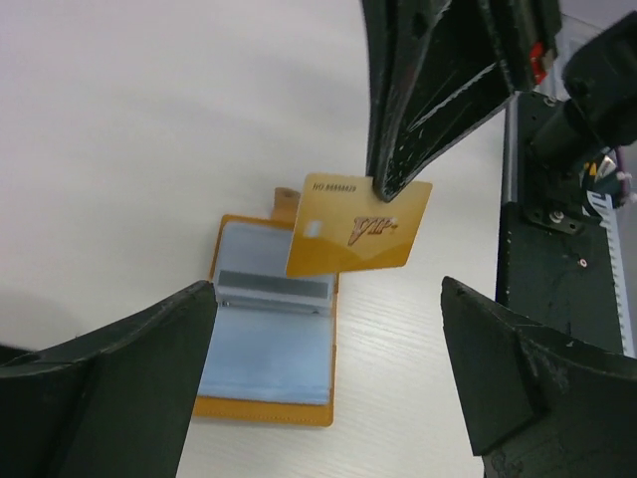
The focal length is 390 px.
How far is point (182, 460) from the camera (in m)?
0.251
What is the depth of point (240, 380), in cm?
26.8
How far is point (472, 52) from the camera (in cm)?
17.4
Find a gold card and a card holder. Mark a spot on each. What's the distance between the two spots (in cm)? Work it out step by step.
Gold card: pixel (345, 229), depth ~ 20.0 cm
Card holder: pixel (271, 362), depth ~ 27.8 cm
Gap in the image plane ~ 10.5 cm
Depth gap = 27.8 - 20.0 = 7.8 cm
Distance = sqrt(gap in the image plane**2 + depth gap**2) = sqrt(10.5**2 + 7.8**2) = 13.1 cm
